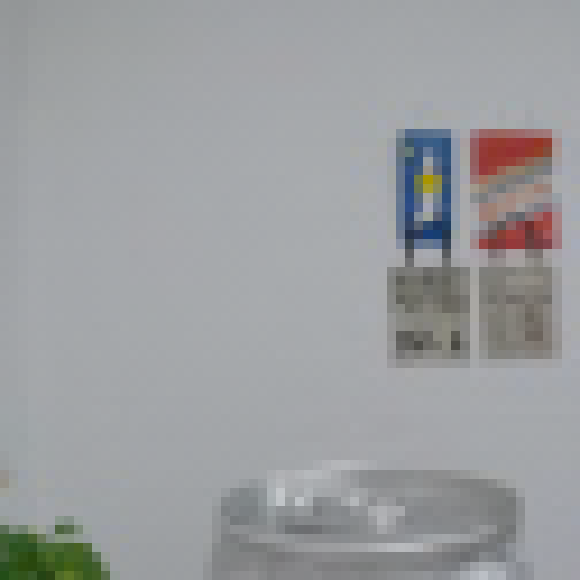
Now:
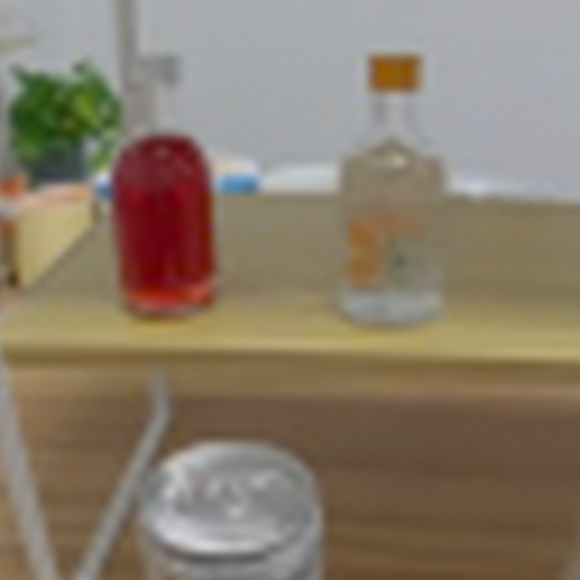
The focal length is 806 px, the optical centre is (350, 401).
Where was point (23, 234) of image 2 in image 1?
out of view
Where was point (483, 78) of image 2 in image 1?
hidden
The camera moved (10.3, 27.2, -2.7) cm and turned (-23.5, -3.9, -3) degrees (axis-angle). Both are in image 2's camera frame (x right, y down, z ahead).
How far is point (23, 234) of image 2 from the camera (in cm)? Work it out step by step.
In image 1: out of view, so can't triangulate
Depth by eye: about 68.2 cm
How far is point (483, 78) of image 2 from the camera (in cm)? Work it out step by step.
In image 1: hidden, so can't triangulate
Depth by eye: about 192.2 cm
